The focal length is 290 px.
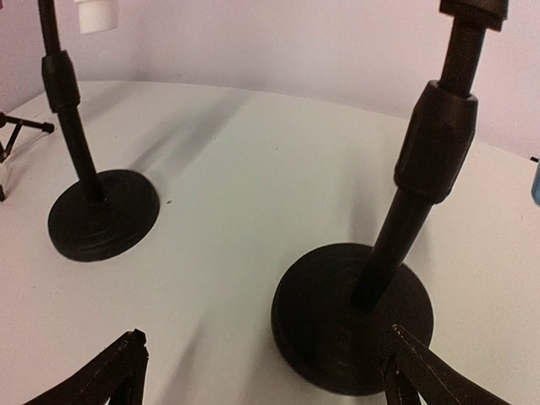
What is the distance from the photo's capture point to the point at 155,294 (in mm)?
184

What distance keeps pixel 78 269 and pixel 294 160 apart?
237 millimetres

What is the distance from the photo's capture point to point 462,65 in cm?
6.9

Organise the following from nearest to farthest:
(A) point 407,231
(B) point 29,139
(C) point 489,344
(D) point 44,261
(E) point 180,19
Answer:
1. (A) point 407,231
2. (C) point 489,344
3. (D) point 44,261
4. (B) point 29,139
5. (E) point 180,19

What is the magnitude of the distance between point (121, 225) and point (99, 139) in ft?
0.668

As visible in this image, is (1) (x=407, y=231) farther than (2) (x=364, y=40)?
No

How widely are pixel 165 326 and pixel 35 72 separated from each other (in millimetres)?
748

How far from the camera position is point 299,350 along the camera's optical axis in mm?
148

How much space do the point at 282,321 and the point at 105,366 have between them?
11.4 centimetres

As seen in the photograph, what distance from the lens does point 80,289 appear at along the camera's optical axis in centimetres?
18.0

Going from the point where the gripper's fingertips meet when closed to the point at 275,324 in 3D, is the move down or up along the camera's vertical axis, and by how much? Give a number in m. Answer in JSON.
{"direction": "down", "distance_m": 0.021}

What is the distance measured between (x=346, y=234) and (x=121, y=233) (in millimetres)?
183

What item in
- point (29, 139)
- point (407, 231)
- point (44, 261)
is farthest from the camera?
point (29, 139)

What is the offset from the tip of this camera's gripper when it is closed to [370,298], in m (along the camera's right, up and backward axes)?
(0.061, -0.002, -0.057)

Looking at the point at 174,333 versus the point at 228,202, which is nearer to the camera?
the point at 174,333

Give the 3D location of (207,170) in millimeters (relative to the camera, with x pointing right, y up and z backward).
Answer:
(-58, 34, -296)

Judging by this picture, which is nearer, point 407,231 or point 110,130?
point 407,231

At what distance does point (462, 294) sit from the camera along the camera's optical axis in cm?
18.3

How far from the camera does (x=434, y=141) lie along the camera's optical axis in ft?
0.274

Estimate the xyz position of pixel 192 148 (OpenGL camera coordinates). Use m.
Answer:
(-0.083, 0.064, -0.328)

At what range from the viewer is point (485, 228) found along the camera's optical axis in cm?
23.9

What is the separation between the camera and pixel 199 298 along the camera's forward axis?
0.605 feet

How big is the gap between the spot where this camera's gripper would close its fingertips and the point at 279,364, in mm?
73

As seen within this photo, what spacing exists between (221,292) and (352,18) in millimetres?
437

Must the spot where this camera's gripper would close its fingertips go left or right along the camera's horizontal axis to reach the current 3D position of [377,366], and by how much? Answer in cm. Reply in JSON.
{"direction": "right", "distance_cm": 6.4}

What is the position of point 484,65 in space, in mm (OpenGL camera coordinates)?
(363, 227, -344)

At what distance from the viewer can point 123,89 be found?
0.507 m
